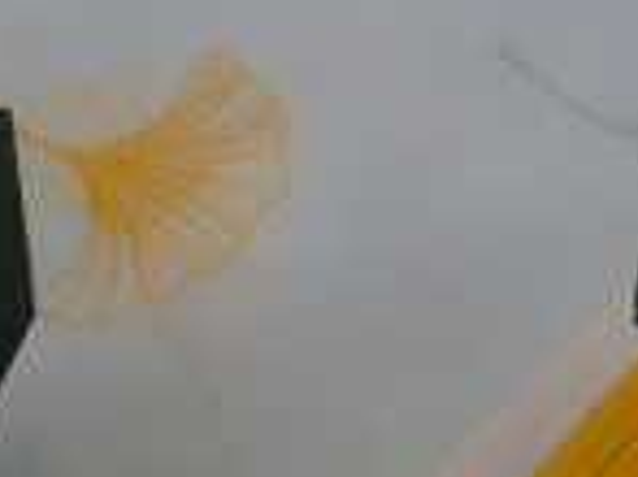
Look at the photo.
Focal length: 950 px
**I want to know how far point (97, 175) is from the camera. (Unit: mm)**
145

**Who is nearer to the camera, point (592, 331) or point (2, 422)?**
point (2, 422)

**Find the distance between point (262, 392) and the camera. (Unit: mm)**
133

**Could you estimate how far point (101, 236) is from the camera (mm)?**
141

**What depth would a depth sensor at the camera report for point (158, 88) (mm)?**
155

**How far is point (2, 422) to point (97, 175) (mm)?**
41

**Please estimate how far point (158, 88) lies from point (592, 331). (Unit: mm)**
79

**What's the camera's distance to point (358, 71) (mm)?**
164

